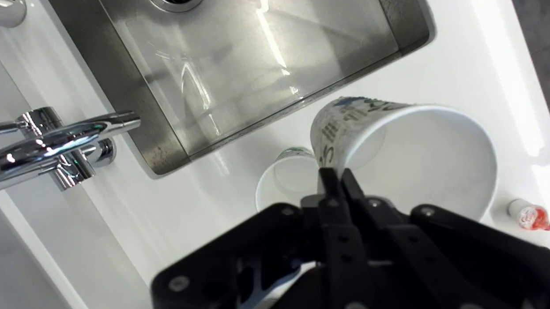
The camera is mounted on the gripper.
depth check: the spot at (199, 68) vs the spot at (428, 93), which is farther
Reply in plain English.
The spot at (199, 68) is farther.
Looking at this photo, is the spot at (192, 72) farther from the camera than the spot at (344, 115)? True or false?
True
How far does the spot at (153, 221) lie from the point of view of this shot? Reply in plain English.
469 mm.
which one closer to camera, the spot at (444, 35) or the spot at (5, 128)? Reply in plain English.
The spot at (5, 128).
